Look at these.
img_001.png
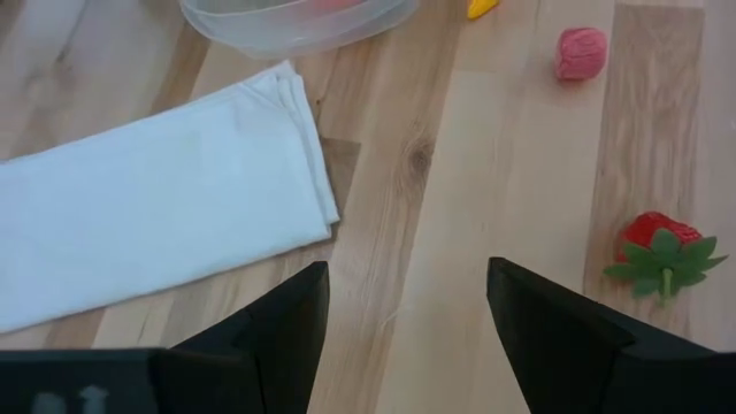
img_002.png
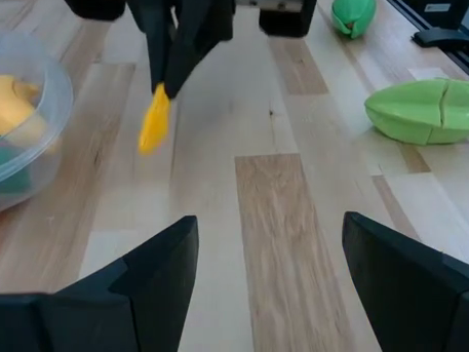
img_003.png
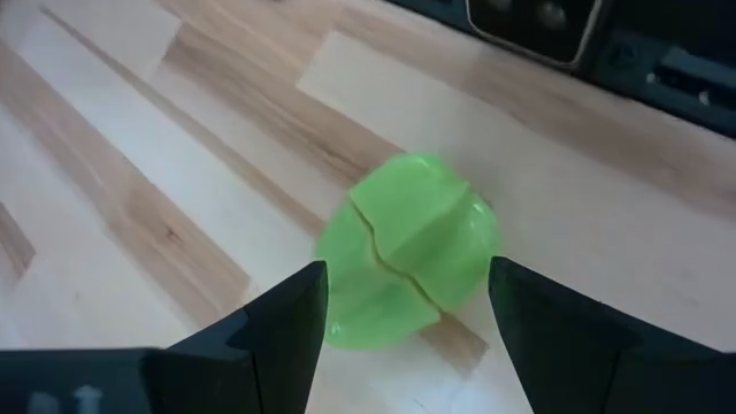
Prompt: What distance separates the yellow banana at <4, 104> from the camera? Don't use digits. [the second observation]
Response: Twenty-two centimetres.

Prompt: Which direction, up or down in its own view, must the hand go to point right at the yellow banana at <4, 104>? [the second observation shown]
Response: Up.

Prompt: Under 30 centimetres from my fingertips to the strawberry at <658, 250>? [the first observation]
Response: Yes.

